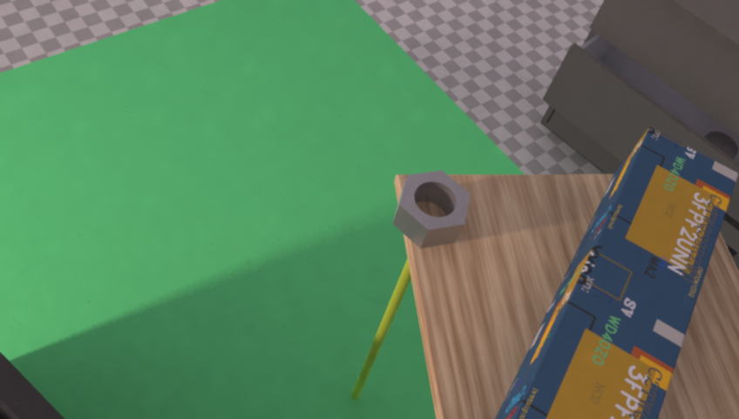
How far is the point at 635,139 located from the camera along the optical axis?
133.2 centimetres

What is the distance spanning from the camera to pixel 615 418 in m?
0.257

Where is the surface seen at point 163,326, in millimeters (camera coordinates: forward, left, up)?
(585, 174, -98)

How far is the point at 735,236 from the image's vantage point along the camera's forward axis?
4.223ft

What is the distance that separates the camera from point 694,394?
0.315 meters

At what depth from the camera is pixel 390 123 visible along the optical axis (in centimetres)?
75.6

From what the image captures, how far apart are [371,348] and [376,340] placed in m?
0.018

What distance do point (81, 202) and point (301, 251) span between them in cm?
20.7

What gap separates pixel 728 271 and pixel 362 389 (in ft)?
0.991

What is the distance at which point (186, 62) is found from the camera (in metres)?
0.757

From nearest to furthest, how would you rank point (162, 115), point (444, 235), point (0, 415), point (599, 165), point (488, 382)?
point (488, 382), point (444, 235), point (0, 415), point (162, 115), point (599, 165)

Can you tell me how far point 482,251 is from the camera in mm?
340

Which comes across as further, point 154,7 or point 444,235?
point 154,7

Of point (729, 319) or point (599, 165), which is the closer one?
point (729, 319)

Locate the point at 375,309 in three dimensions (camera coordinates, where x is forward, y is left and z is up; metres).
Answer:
(0.626, -0.005, -0.090)

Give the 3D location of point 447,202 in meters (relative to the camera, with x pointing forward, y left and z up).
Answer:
(0.343, -0.039, 0.004)

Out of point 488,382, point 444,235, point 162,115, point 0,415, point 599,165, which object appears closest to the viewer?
point 488,382

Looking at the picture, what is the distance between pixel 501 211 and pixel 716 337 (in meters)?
0.118

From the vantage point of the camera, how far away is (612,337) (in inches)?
10.87

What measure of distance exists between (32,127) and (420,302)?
1.692ft

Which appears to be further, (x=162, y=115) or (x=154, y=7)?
(x=154, y=7)

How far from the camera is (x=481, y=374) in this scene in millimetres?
303

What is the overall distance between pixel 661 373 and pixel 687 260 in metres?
0.059
